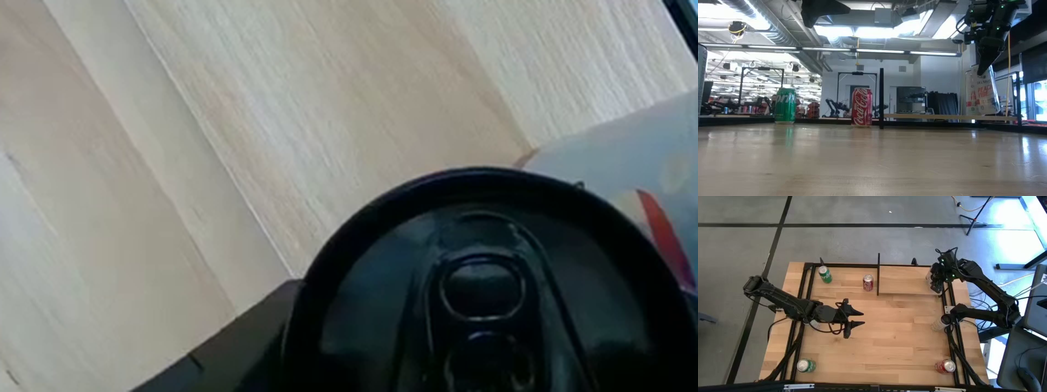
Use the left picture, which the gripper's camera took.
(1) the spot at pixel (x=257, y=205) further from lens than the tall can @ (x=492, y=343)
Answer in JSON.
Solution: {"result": true}
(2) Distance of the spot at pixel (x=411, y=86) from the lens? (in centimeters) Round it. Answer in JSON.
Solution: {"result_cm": 24}
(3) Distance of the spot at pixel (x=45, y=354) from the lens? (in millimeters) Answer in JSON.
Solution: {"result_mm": 268}
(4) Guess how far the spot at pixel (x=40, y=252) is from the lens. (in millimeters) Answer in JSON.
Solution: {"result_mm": 271}
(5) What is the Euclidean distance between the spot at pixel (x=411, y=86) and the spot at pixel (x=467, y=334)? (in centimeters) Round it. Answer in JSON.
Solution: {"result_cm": 17}
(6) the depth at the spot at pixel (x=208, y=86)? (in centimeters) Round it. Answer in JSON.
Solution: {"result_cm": 24}
